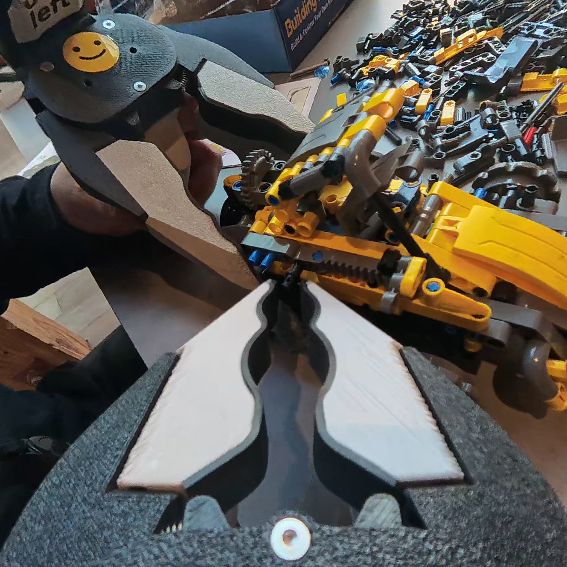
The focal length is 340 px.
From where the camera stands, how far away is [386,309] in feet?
0.40

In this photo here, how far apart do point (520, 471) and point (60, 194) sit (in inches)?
10.96

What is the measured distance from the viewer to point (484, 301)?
122 mm

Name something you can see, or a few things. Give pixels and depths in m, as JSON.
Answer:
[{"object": "small black pin", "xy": [290, 278], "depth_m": 0.150}]

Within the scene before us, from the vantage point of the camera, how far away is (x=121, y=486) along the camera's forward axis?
2.36 inches

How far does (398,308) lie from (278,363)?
0.270ft

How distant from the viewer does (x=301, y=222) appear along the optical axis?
146 millimetres

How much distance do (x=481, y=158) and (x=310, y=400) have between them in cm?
18.3

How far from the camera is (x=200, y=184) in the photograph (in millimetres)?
237

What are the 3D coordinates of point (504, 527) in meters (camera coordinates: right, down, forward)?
(0.037, 0.041, 0.052)

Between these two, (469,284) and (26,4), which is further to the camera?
(26,4)

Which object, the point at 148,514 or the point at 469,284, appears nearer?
the point at 148,514

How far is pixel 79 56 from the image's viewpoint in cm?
18.3

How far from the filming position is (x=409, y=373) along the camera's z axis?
8.6cm

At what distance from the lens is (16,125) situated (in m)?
0.59

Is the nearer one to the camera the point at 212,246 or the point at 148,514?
the point at 148,514

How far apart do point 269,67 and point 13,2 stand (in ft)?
0.94

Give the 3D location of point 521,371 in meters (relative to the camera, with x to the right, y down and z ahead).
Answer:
(0.085, 0.032, 0.117)
